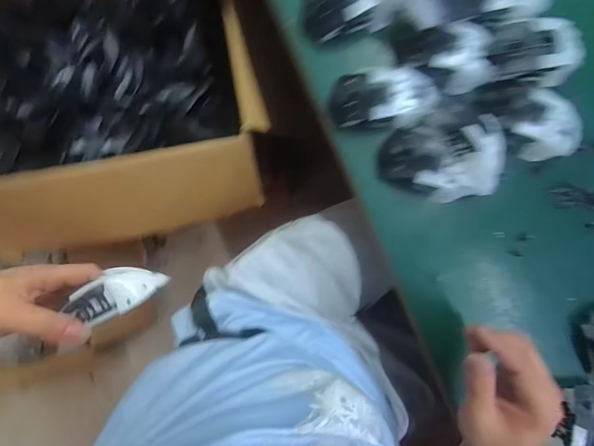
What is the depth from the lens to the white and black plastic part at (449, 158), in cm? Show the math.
Edges: (377, 158), (506, 158)
True span across the view ≈ 14.2 cm
Apparent span = 506 − 377 = 129 px
Focal length ≈ 330 px
Depth = focal length × true span / apparent span = 330 × 14.2 / 129 = 36.3 cm
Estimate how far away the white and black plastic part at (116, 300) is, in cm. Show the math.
Edges: (61, 311), (170, 278)
True span across the view ≈ 10.7 cm
Apparent span = √((170 − 61)² + (311 − 278)²) = 114 px
Depth = focal length × true span / apparent span = 330 × 10.7 / 114 = 31.0 cm
